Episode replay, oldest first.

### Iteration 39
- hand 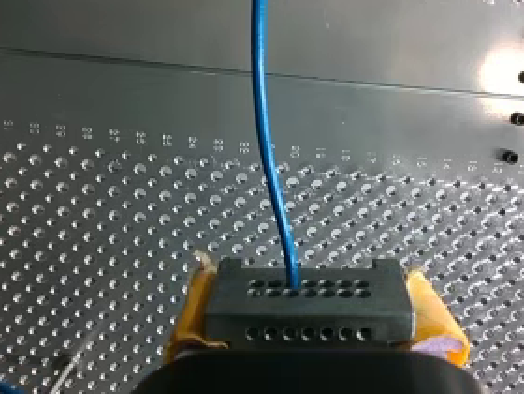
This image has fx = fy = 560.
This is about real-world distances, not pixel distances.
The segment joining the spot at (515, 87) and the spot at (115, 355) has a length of 0.40 m.

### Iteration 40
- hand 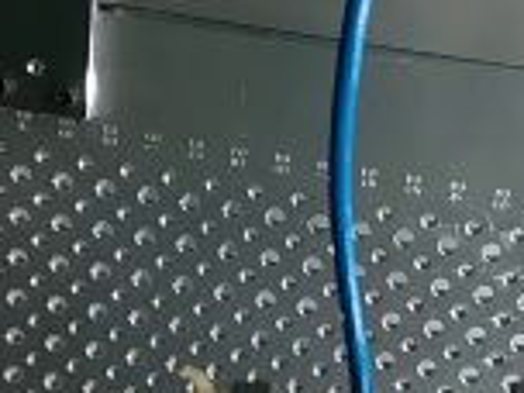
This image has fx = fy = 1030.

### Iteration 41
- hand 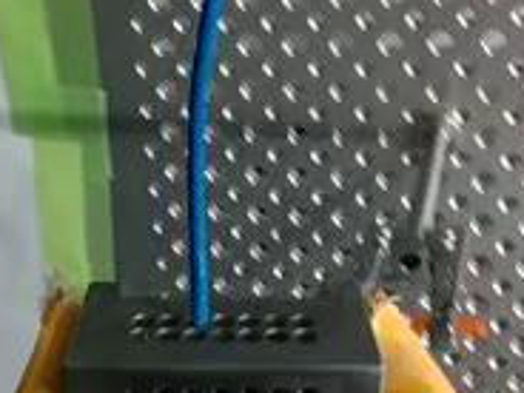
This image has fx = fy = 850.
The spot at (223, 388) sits 0.11 m from the camera.
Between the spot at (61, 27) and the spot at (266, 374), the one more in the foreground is the spot at (266, 374).
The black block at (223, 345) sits 0.11 m from the camera.
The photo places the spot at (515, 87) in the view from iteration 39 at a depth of 0.41 m.
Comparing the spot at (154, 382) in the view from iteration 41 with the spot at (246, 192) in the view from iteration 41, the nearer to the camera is the spot at (154, 382) in the view from iteration 41.

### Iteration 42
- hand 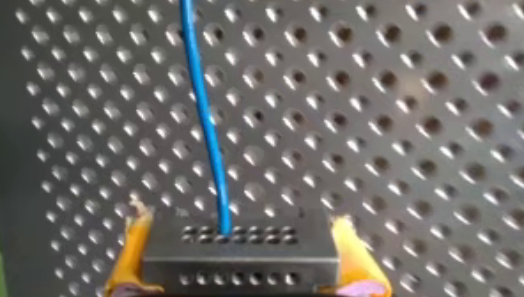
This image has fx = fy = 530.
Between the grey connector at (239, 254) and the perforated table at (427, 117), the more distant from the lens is the perforated table.
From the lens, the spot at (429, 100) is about 0.24 m away.
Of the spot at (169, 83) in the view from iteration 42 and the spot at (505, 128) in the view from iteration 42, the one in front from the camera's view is the spot at (505, 128) in the view from iteration 42.
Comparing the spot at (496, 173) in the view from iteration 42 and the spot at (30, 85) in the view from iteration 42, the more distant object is the spot at (30, 85) in the view from iteration 42.
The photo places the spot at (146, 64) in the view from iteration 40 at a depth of 0.48 m.
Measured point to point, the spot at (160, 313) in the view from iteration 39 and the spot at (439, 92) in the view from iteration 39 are 0.29 m apart.
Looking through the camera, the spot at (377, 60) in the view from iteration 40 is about 0.45 m away.
